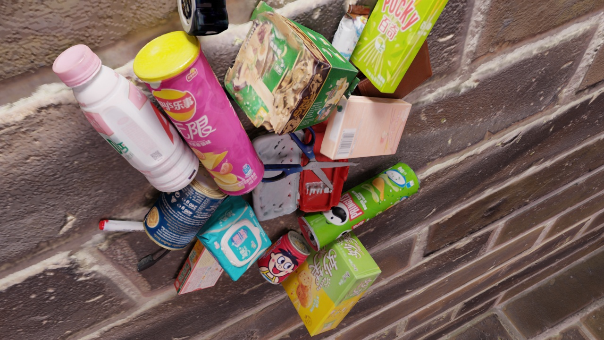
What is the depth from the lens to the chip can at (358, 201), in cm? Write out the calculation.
Edge pixels: (304, 238), (414, 172)
Real size across the view ≈ 24.1 cm
Size in pixels = sqrt((414 - 304)^2 + (238 - 172)^2) = 128 px
Focal length ≈ 430 px
Distance = focal length * real size / size in pixels = 430 * 24.1 / 128 = 81.0 cm
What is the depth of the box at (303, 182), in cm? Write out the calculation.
Edge pixels: (319, 123), (318, 211)
Real size across the view ≈ 14.0 cm
Size in pixels = sqrt((319 - 318)^2 + (211 - 123)^2) = 88 px
Distance = focal length * real size / size in pixels = 430 * 14.0 / 88 = 68.4 cm
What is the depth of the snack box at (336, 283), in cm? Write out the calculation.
Edge pixels: (364, 247), (298, 314)
Real size across the view ≈ 19.2 cm
Size in pixels = sqrt((364 - 298)^2 + (314 - 247)^2) = 94 px
Distance = focal length * real size / size in pixels = 430 * 19.2 / 94 = 87.8 cm
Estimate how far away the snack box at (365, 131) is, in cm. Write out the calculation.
Edge pixels: (326, 127), (404, 127)
Real size across the view ≈ 11.3 cm
Size in pixels = 404 - 326 = 78 px
Distance = focal length * real size / size in pixels = 430 * 11.3 / 78 = 62.3 cm
